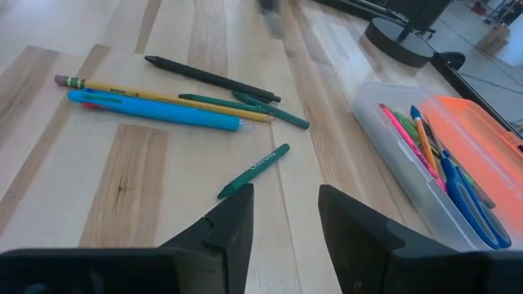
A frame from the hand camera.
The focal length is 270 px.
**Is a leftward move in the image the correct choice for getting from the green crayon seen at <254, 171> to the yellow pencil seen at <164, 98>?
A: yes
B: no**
A: yes

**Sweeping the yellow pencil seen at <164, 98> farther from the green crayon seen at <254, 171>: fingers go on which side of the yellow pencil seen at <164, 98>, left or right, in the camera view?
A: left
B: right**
B: right

